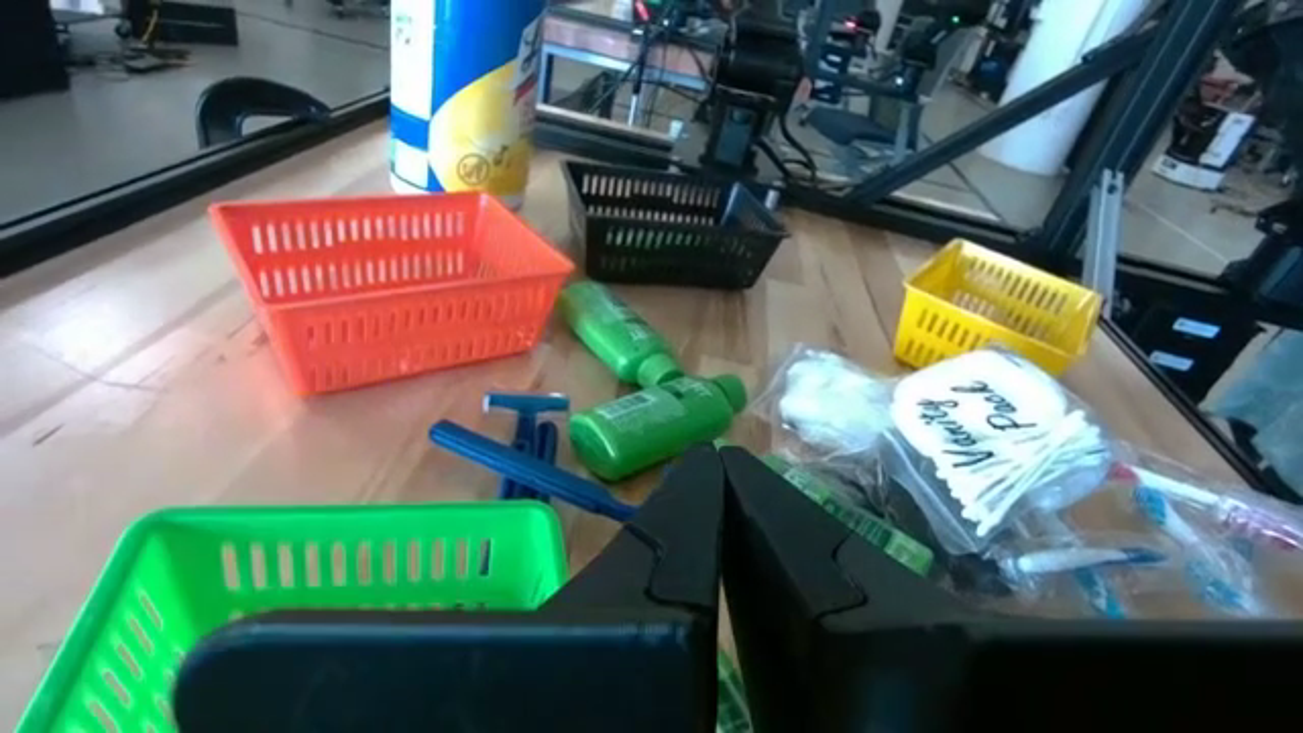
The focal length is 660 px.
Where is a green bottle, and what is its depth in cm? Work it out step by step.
Location: (613, 328)
Edge pixels: (598, 357), (637, 316)
Span in pixels = √((637 − 598)² + (357 − 316)²) = 57 px
True span ≈ 3.4 cm
Distance = focal length × true span / span in pixels = 660 × 3.4 / 57 = 39.4 cm
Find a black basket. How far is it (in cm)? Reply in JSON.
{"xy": [672, 231], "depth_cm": 45.7}
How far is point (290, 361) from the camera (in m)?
0.29
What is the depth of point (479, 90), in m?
0.47
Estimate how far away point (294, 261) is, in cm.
36.5
